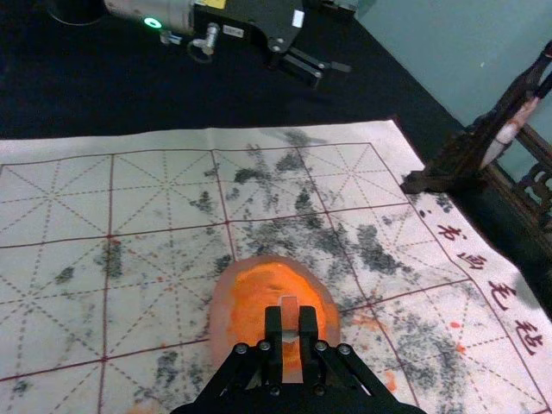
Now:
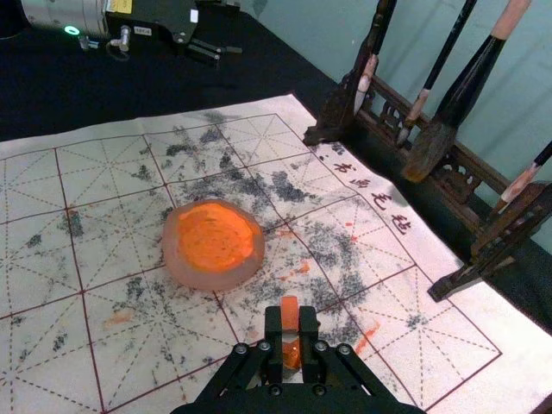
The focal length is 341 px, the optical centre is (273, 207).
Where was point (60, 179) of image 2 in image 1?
[110, 196]
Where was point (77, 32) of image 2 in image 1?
[158, 25]
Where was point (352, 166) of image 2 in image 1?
[461, 233]
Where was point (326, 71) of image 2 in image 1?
[436, 94]
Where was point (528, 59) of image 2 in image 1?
out of view
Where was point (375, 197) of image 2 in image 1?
[493, 289]
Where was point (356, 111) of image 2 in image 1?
[484, 165]
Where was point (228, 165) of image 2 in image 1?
[305, 206]
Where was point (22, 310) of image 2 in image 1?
[30, 373]
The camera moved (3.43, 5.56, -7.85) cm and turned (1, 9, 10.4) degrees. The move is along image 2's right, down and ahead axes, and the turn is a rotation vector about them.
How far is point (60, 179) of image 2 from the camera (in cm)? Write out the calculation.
Same point in image 1: (110, 196)
Lens distortion: small
Without the rotation = (110, 196) rotated by (-1, -9, -10.4) degrees = (40, 239)
Parallax in y = 239 - 179 = 60 px
Pixels from centre = 239 - 207 = 32 px
Depth = (focal length * move down - pixels from centre * move ahead) / parallax = (341 * 5.56 - 32 * (-7.85)) / 60 = (1895.96 - (-251.2)) / 60 = 2147.16 / 60 = 35.8 cm
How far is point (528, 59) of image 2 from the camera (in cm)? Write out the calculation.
Same point in image 1: out of view, so can't triangulate
Depth by eye ~ 35.8 cm
